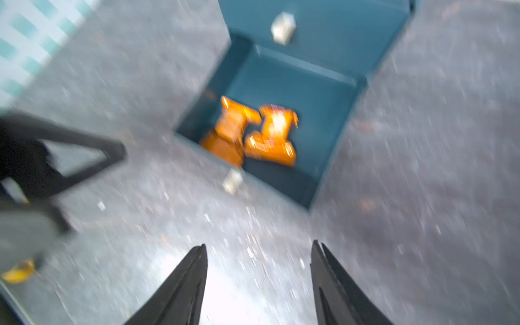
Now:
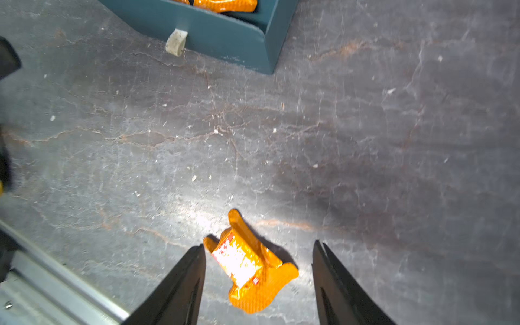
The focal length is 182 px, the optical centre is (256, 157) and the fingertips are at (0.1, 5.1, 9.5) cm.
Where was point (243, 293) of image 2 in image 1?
out of view
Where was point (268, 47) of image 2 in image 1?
[304, 197]
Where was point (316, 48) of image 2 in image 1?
[339, 196]
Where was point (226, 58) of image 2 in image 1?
[266, 191]
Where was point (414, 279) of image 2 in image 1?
out of view
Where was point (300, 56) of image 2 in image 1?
[326, 200]
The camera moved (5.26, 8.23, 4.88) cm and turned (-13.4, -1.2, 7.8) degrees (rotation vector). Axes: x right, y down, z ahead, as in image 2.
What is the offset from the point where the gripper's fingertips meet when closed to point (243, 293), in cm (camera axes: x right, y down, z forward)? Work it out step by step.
In image 1: out of view, so can't triangulate
Estimated depth: about 17.6 cm
Right of the camera: about -1.2 cm
Down from the camera: about 12.3 cm
From the fingertips = (right, down, depth) - fingertips = (-1.2, 12.3, 17.6) - (0.1, 5.1, 9.5) = (-1.3, 7.2, 8.1) cm
Would the fingertips close on that exact spot? no
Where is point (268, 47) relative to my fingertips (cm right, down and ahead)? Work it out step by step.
In image 1: (304, 197)
Lens distortion: small, but non-square pixels can throw off triangulation
Estimated depth: about 15.5 cm
Right of the camera: about 1.1 cm
Down from the camera: about -8.7 cm
From the fingertips = (right, down, depth) - fingertips = (1.1, -8.7, 15.5) - (0.1, 5.1, 9.5) = (1.0, -13.8, 6.0) cm
Would the fingertips close on that exact spot? no
